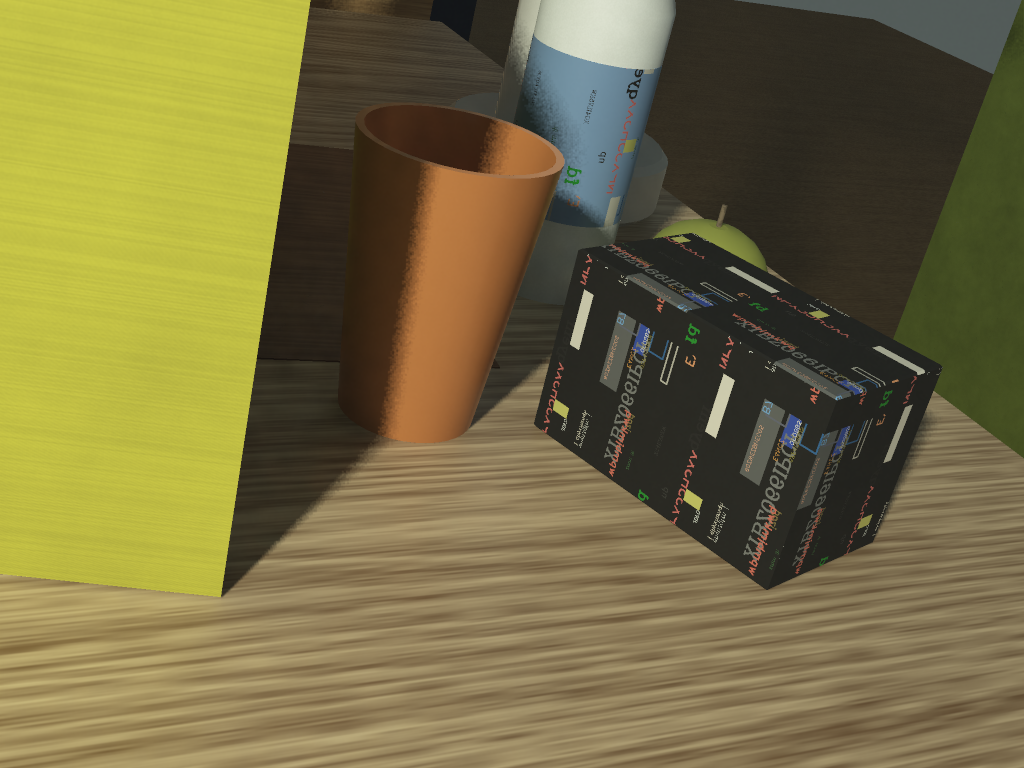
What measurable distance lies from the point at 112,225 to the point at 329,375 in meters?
0.198

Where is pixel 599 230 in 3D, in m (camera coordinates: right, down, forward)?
(0.041, -0.071, 0.636)

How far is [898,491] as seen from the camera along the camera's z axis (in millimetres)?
552

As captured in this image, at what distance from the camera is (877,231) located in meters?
3.436

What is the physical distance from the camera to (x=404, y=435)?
500mm

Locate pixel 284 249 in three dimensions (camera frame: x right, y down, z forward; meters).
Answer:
(-0.105, -0.062, 0.633)

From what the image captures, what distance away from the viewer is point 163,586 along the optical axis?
1.291 ft

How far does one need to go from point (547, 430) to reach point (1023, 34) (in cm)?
199.4

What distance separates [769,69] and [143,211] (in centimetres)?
481.0

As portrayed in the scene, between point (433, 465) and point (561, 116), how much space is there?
0.194m

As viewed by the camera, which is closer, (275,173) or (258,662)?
(275,173)

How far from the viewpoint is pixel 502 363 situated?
22.74 inches

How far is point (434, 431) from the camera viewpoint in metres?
0.502

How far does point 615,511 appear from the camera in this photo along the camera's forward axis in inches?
19.29

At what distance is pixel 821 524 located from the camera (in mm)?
469

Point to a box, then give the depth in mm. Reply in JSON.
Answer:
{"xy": [732, 402], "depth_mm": 462}

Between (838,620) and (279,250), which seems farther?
(279,250)

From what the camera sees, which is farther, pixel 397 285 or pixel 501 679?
pixel 397 285
